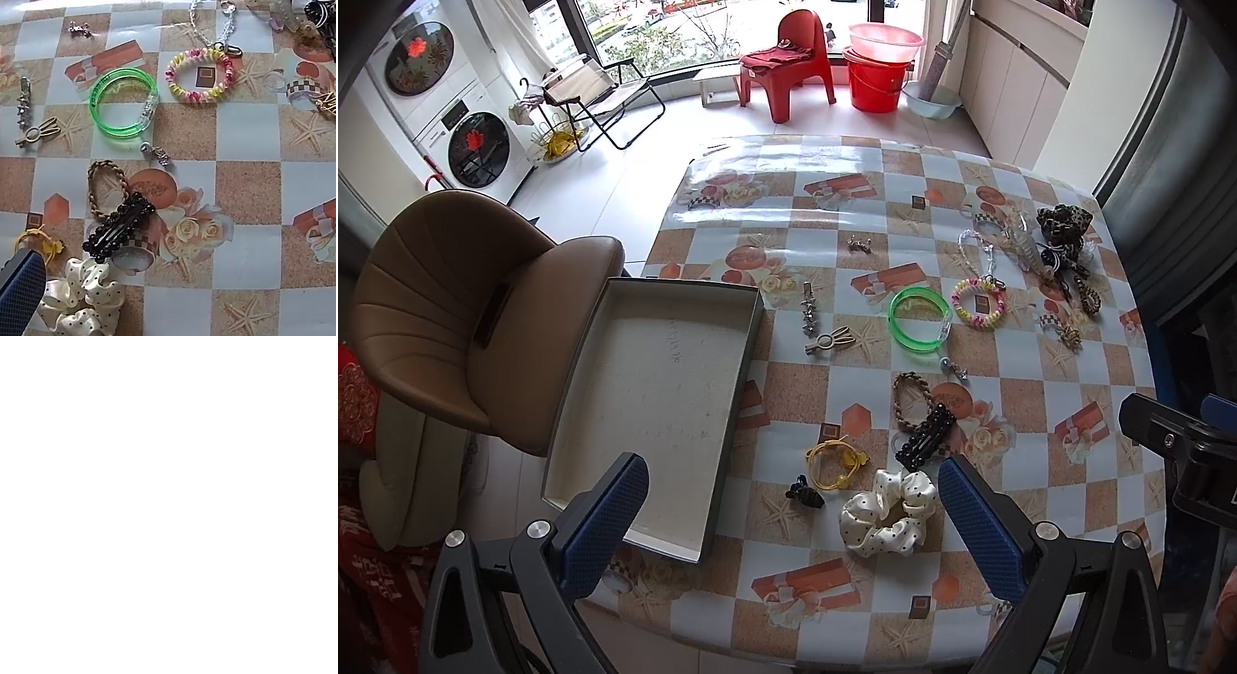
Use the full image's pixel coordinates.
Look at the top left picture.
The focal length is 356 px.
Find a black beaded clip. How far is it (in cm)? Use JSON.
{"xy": [118, 222], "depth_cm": 33.4}
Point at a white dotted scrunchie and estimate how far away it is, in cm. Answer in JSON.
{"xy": [81, 305], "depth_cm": 31.3}
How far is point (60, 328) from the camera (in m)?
0.29
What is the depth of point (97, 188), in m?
0.36
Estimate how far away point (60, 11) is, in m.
0.42
